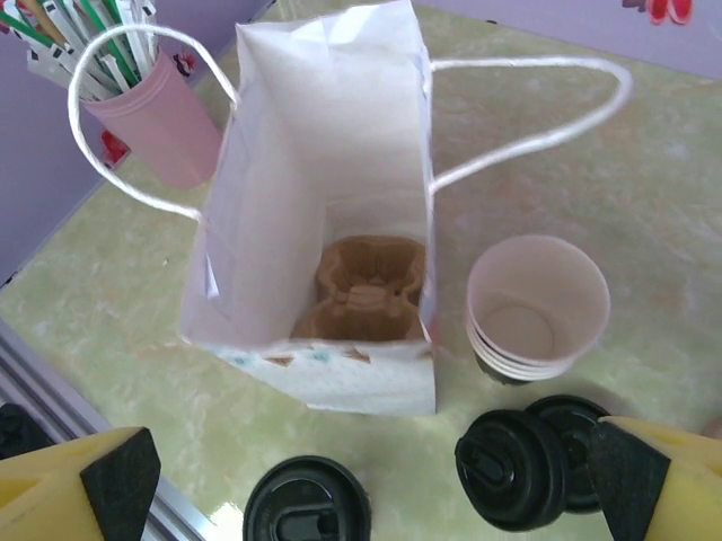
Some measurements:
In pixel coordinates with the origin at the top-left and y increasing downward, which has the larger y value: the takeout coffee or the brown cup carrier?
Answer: The takeout coffee
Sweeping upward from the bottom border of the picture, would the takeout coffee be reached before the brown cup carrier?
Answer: Yes
